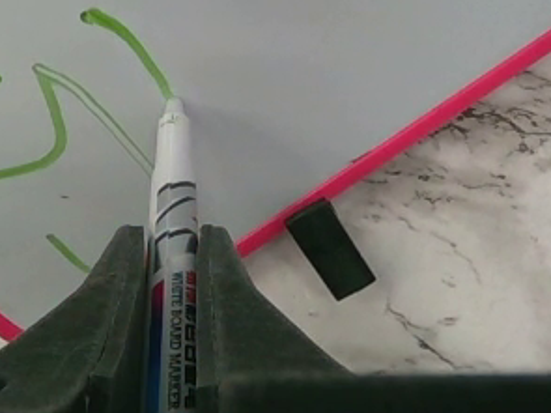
Which is farther away in this picture, pixel 101,372 or pixel 464,206?
pixel 464,206
Please report the distance between the lens and pixel 81,133. (Unit: centimetres) Digits only.
18.1
distance from pixel 344,341 to pixel 381,410 in centimetres? Digits only.
19.5
hey which is further back, pixel 381,410 or pixel 10,109
pixel 10,109
